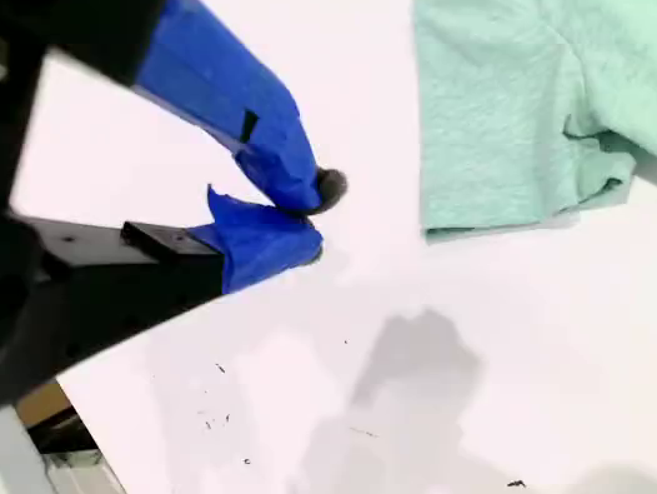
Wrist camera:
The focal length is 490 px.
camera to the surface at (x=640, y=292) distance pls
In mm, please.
123 millimeters
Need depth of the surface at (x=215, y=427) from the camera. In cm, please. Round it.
21 centimeters
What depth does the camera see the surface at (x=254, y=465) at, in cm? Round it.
20 centimeters
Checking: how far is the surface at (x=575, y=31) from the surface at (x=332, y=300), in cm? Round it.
11 centimeters
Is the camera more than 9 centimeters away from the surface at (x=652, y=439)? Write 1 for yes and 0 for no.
1
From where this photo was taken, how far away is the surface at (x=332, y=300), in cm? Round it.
18 centimeters
